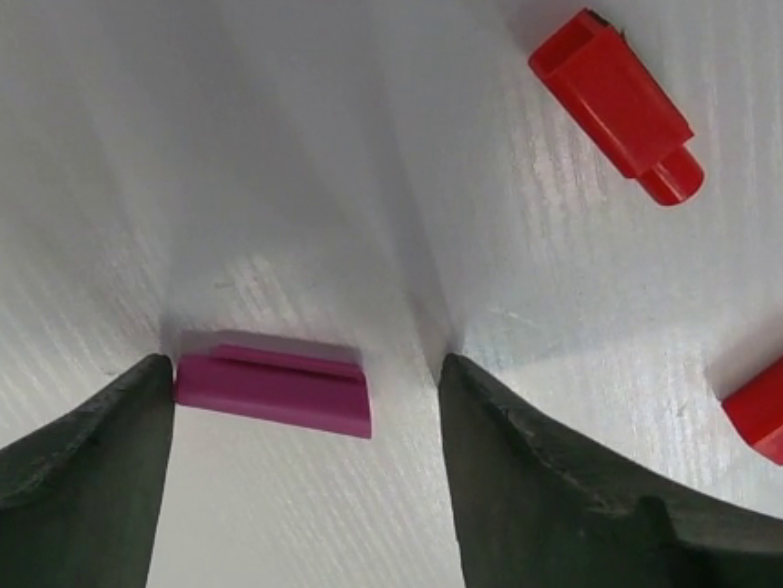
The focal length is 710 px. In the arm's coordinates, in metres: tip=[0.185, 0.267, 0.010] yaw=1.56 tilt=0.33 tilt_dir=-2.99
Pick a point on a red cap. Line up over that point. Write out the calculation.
Red cap: pixel (589, 68)
Spot straight below the gripper: (304, 362)
Gap right in the image: about 0.042 m
Gap up in the image: about 0.065 m
Image right, in the arm's axes = (cos(yaw), sin(yaw)) = (cos(1.56), sin(1.56)) = (0.011, 1.000)
Image up, in the arm's axes = (-sin(yaw), cos(yaw)) = (-1.000, 0.011)
Move = gap right * image right + gap up * image up = 0.042 * (0.011, 1.000) + 0.065 * (-1.000, 0.011) = (-0.065, 0.043) m
Goal = tip + move = (0.185, 0.267) + (-0.065, 0.043) = (0.120, 0.310) m
Length of the move = sqrt((-0.065)^2 + 0.043^2) = 0.078 m
Already lined up (within 0.02 m)? 0.078 >= 0.02, so no
